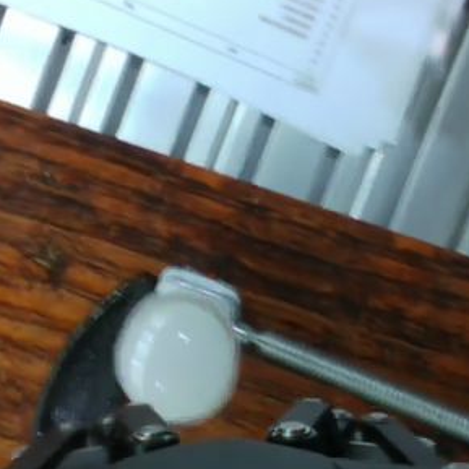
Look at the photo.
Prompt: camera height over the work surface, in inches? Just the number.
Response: 15.8

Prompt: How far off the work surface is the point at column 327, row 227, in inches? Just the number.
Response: 0.0

